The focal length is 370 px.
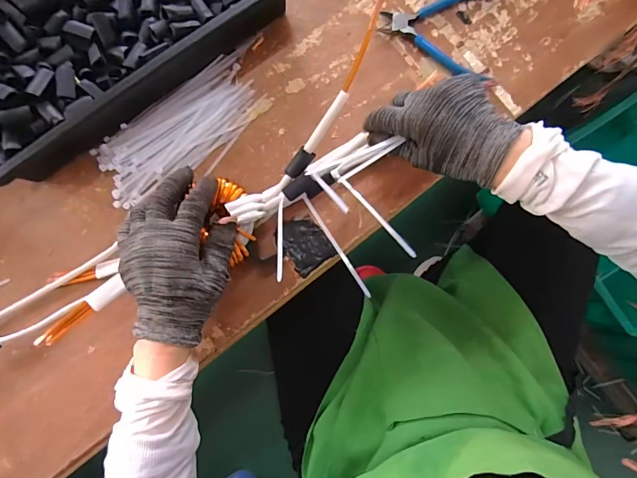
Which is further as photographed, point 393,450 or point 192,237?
point 393,450

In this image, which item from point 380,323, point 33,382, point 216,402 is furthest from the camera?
point 216,402

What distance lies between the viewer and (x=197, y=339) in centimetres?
32.7

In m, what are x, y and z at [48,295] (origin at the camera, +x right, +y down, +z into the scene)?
(-0.283, 0.059, 0.394)

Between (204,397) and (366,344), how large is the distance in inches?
32.15

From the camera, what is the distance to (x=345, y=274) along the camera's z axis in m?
0.501

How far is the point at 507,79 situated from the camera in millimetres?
419

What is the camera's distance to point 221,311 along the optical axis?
1.304 ft

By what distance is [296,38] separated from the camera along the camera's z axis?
1.394 ft

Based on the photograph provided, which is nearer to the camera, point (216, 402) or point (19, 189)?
point (19, 189)

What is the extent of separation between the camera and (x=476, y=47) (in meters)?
0.421

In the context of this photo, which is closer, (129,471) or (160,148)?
(129,471)

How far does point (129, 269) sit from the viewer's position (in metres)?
0.325

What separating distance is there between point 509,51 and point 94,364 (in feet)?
1.892

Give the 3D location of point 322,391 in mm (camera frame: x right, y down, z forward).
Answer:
(6, 201, 490)

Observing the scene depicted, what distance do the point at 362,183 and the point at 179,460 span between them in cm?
31.7

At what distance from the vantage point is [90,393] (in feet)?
1.282

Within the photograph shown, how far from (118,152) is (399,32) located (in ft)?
1.135

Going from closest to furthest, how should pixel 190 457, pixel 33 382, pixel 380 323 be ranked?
pixel 190 457, pixel 33 382, pixel 380 323

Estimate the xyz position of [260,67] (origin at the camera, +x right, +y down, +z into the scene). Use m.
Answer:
(-0.067, -0.199, 0.421)

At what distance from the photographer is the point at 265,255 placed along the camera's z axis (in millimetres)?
401

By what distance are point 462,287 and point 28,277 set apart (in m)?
0.588

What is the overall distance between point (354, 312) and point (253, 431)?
0.815 meters
